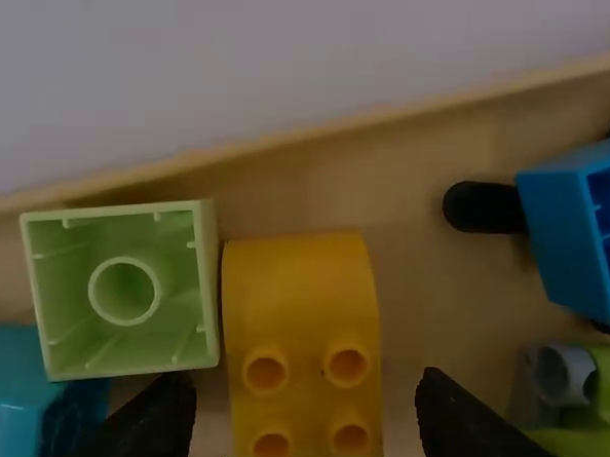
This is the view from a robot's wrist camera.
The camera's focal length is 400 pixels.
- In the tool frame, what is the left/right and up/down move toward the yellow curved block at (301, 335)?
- 0.001 metres left, then 0.020 metres up.
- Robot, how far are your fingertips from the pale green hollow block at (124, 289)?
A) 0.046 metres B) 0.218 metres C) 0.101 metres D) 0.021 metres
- A
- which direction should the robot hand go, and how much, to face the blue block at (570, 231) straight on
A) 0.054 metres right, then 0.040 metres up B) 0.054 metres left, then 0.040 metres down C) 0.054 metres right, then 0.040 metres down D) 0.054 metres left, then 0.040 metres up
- A
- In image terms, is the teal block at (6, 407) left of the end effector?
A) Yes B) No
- A
